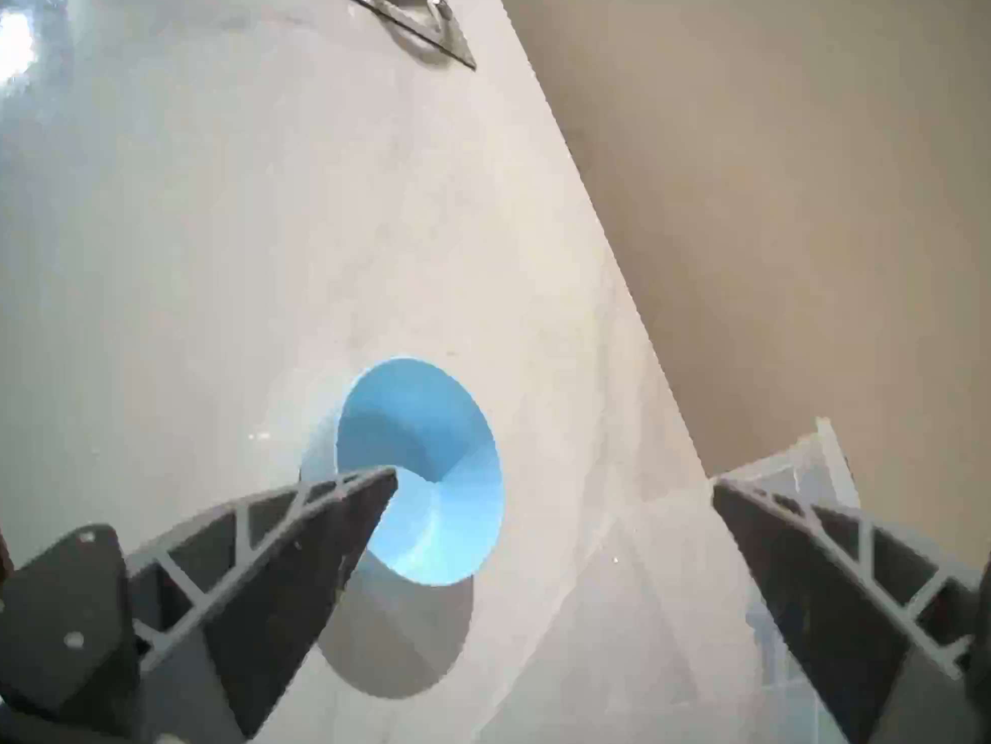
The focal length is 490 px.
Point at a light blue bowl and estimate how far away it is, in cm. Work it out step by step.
Location: (409, 418)
Endpoints: (347, 394), (490, 549)
Apparent size = sqrt((490 - 347)^2 + (549 - 394)^2) = 211 px
Physical size: about 11.7 cm
Distance = focal length * physical size / apparent size = 490 * 11.7 / 211 = 27.2 cm
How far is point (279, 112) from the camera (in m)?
0.305
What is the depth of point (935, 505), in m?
0.957
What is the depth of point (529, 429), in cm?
43.7
